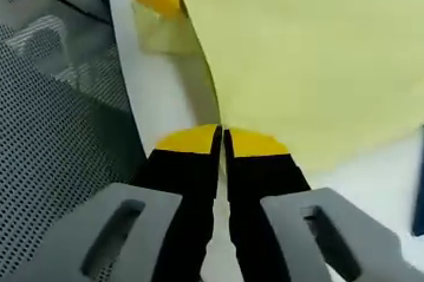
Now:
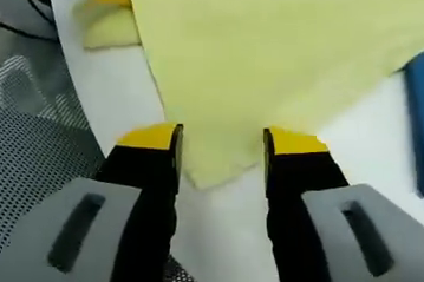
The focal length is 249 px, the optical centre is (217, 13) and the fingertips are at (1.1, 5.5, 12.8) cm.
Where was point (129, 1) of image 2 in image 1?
[184, 10]
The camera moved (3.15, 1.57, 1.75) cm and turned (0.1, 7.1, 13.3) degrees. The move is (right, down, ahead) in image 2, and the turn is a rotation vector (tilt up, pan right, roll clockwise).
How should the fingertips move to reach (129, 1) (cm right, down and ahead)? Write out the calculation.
Match in image 1: (184, 10)
Lens distortion: too large to triangulate
Depth by eye: about 22.4 cm
Right of the camera: about -8.3 cm
Down from the camera: about -1.1 cm
Offset = (right, down, depth) - fingertips = (-8.3, -1.1, 22.4) - (1.1, 5.5, 12.8) = (-9.4, -6.6, 9.6) cm
Is that point where the fingertips would close? no
